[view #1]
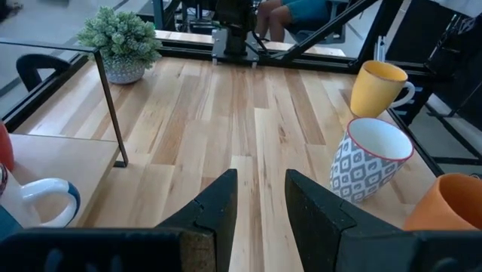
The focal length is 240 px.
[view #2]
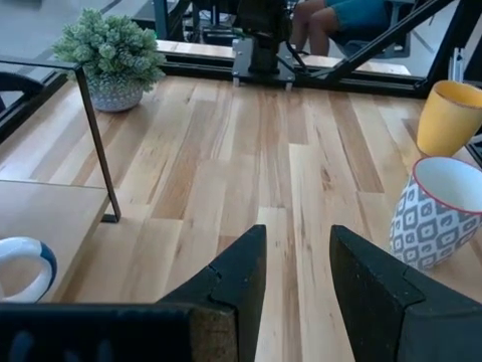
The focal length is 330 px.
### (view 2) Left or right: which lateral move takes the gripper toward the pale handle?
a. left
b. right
a

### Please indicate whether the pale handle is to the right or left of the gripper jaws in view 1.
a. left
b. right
a

